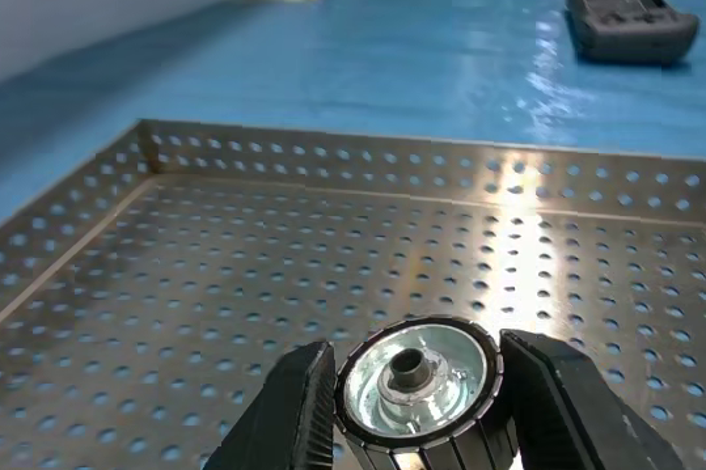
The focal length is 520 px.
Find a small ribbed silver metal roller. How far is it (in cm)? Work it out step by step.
Pixel: (425, 422)
Opposite edges: (342, 429), (507, 399)
Span in pixels = √((507 - 342)² + (429 - 399)²) = 168 px
Real span ≈ 3.0 cm
Depth = focal length × real span / span in pixels = 520 × 3.0 / 168 = 9.3 cm
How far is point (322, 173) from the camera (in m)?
0.34
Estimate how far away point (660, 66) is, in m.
0.49
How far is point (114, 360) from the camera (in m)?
0.25
